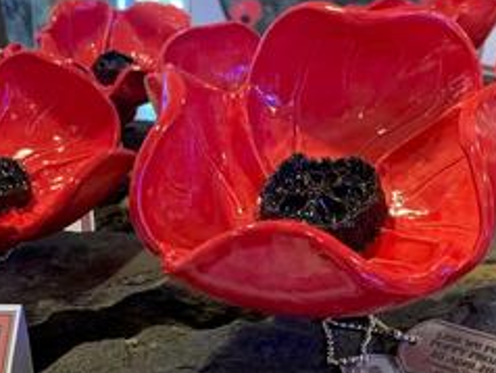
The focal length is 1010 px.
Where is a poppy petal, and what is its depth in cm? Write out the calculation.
Position in the image: (284, 271)
Edges: (165, 257), (405, 296)
Size in pixels = sqrt((405 - 165)^2 + (296 - 257)^2) = 243 px
Real size: about 6.8 cm
Depth = focal length * real size / size in pixels = 1010 * 6.8 / 243 = 28.3 cm
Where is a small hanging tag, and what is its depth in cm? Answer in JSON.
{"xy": [469, 361], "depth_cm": 34.9}
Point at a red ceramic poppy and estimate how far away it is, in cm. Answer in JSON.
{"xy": [328, 123], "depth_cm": 38.5}
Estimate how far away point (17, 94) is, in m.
0.507
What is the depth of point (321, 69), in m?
0.377
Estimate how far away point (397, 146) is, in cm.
37.7
